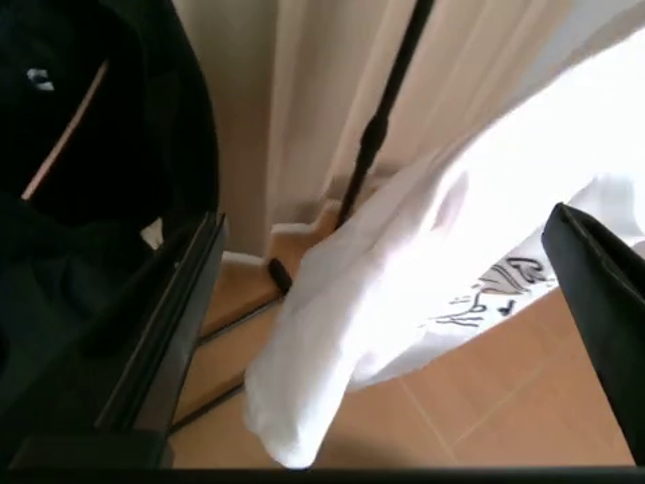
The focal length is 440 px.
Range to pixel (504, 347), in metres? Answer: 1.323 metres
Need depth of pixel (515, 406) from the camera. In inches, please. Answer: 48.6 inches
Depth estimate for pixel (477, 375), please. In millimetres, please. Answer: 1271 millimetres
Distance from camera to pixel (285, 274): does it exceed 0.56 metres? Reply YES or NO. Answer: YES
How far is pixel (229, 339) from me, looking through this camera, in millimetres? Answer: 1225 millimetres
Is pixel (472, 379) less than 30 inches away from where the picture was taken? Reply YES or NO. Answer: NO
